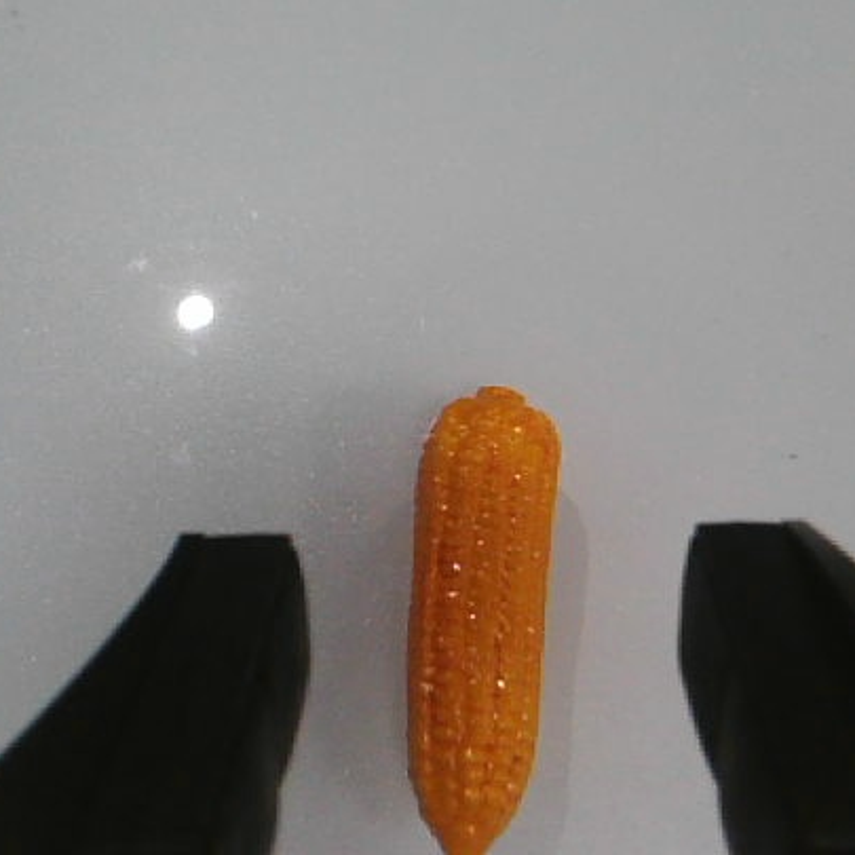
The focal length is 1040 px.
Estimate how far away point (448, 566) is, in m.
0.309
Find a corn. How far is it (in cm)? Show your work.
Location: (492, 448)
Opposite edges: (411, 615), (543, 626)
Apparent size = √((543 − 411)² + (626 − 615)²) = 132 px
Actual size ≈ 4.0 cm
Distance = focal length × actual size / apparent size = 1040 × 4.0 / 132 = 31.5 cm
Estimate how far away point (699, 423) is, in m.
0.378
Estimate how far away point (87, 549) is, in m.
0.348
